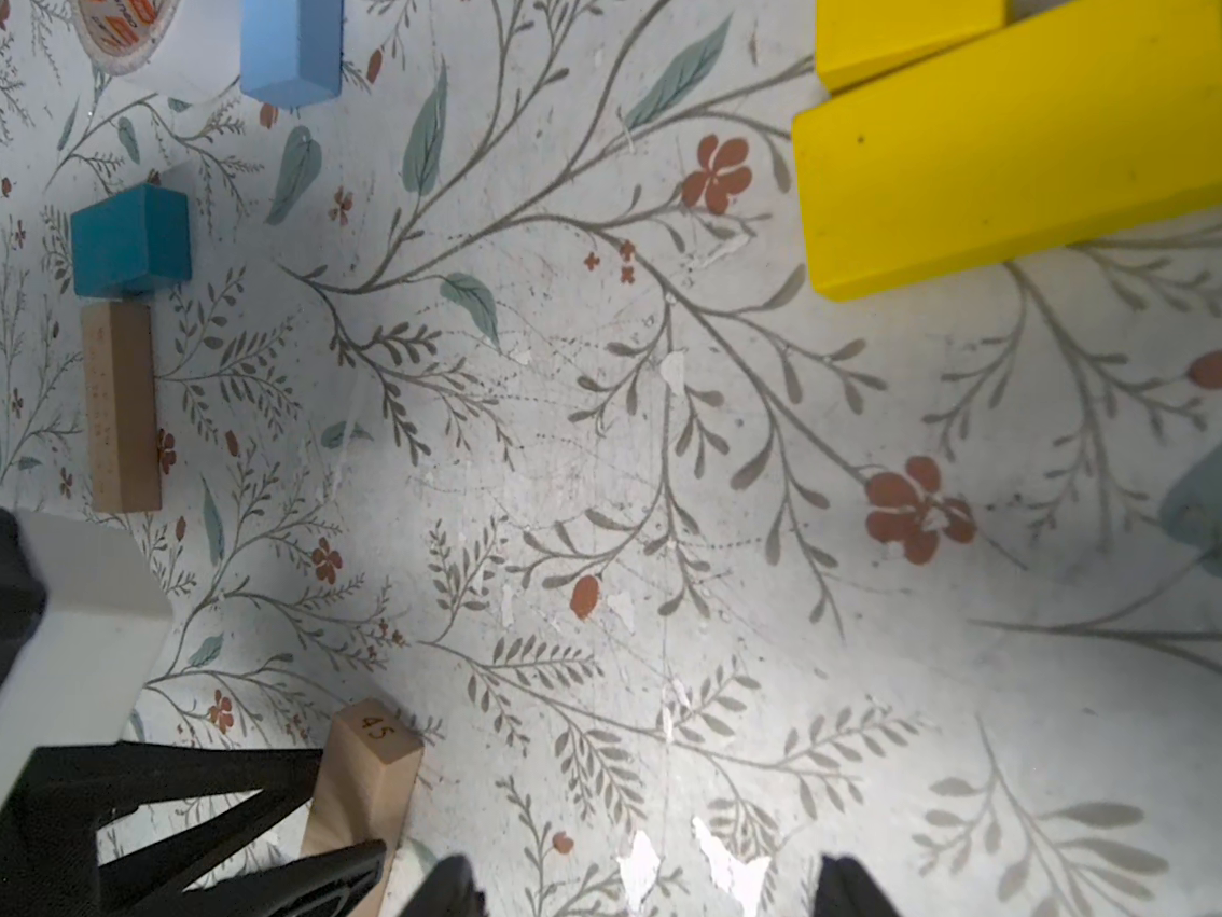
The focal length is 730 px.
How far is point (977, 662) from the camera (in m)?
0.134
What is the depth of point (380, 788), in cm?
20.2
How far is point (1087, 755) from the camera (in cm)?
12.5
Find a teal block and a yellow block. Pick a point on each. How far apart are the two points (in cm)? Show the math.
Teal block: pixel (128, 233), depth ≈ 26.2 cm
Yellow block: pixel (1063, 134), depth ≈ 10.9 cm
Difference across the image ≈ 25.4 cm
Depth difference = 26.2 − 10.9 = 15.3 cm
Distance = √(difference across the image² + depth difference²) = √(25.4² + 15.3²) = 29.7 cm
